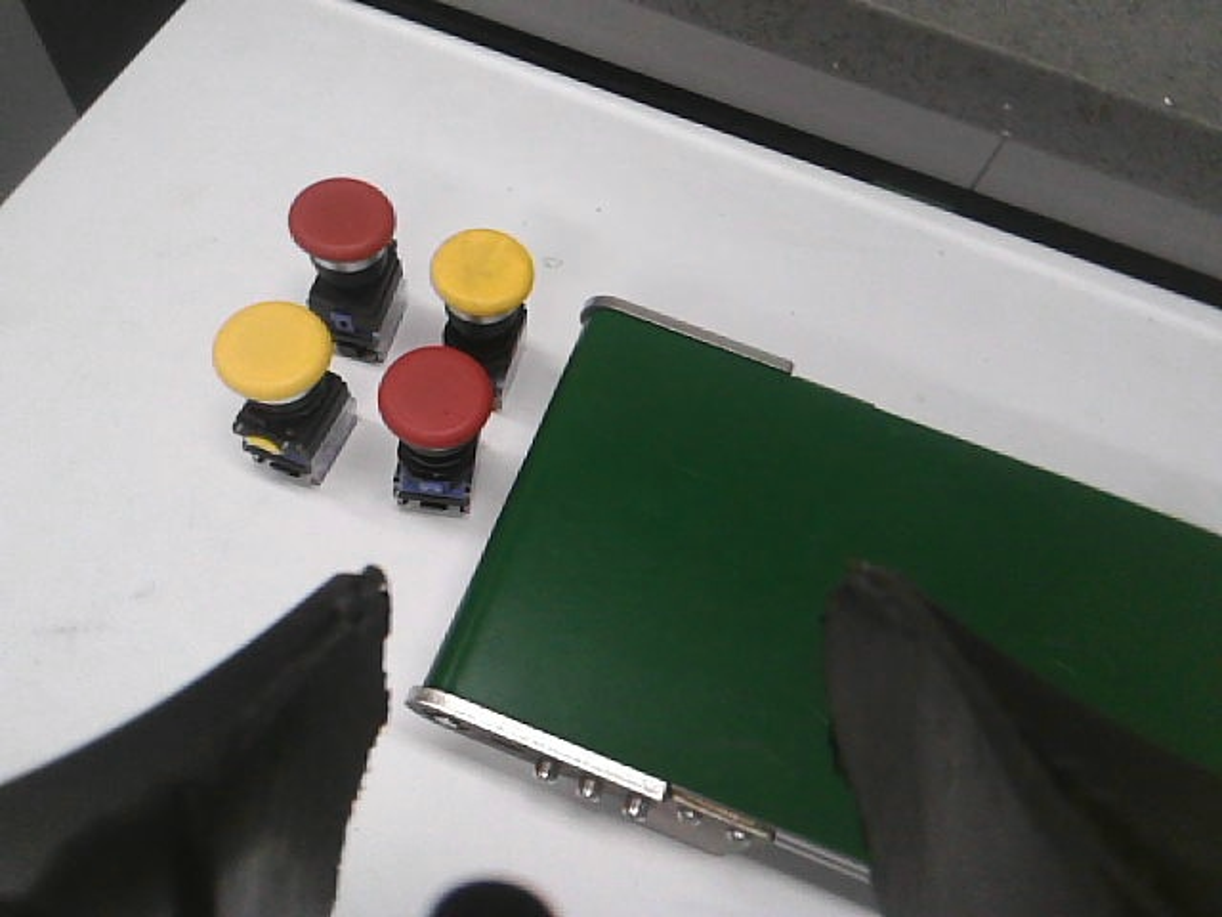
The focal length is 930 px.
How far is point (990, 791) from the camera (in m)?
0.079
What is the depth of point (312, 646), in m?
0.096
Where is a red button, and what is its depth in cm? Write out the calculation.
Pixel: (434, 392)
Edge pixels: (379, 397), (491, 397)
Span in the image = 491 - 379 = 112 px
Real span ≈ 3.7 cm
Distance from the camera = focal length * real span / span in the image = 930 * 3.7 / 112 = 30.7 cm
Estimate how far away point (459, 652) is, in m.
0.282
